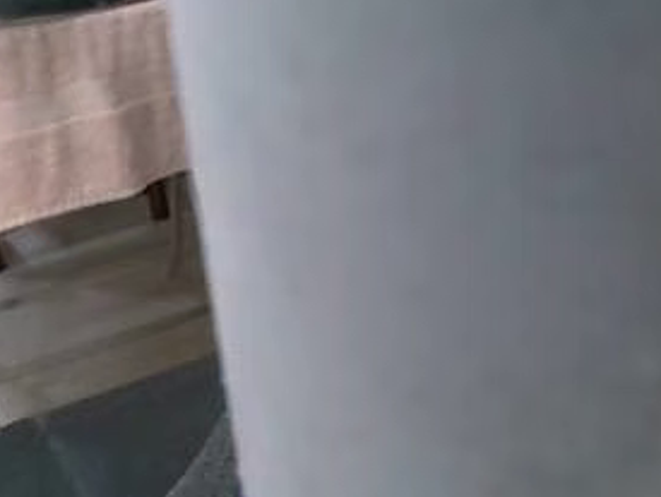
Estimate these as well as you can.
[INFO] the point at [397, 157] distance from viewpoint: 5 cm
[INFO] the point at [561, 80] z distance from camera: 4 cm
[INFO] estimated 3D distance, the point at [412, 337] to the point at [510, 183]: 1 cm
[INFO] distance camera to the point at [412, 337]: 5 cm
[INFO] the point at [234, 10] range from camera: 5 cm
